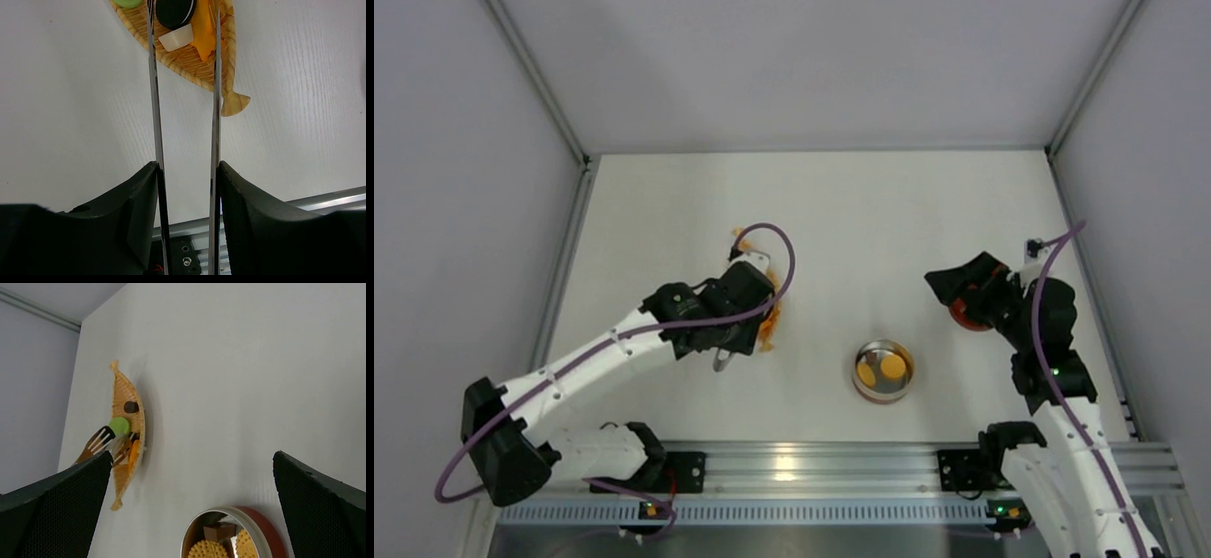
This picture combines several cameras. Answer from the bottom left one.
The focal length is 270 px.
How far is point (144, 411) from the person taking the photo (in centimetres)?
53.3

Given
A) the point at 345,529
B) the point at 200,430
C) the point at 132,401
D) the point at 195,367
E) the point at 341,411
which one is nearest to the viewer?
the point at 345,529

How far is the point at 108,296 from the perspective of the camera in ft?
2.633

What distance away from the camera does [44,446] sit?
2.820ft

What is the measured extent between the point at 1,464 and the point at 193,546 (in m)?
0.694

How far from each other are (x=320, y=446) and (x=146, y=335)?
440 millimetres

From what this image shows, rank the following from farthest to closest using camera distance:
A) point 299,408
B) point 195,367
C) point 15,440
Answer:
point 15,440
point 195,367
point 299,408

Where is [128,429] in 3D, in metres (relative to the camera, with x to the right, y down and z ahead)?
(-0.107, 0.017, 0.539)

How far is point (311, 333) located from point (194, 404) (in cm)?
19.9

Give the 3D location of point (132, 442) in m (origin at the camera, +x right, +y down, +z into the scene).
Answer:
(-0.091, 0.040, 0.500)

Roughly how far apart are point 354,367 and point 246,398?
134mm

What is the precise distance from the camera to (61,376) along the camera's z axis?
0.919 meters

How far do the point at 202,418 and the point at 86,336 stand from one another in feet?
2.030

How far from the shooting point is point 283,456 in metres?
0.133

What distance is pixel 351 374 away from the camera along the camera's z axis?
269 millimetres

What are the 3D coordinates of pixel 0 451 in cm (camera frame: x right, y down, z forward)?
(-51.6, 8.7, 78.2)

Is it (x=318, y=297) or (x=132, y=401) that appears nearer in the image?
(x=318, y=297)

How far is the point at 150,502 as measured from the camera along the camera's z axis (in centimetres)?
46.7

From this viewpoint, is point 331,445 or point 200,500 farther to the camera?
point 200,500

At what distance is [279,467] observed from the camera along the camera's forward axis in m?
0.137

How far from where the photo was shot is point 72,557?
4.17 inches

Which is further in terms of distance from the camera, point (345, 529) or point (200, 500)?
point (200, 500)
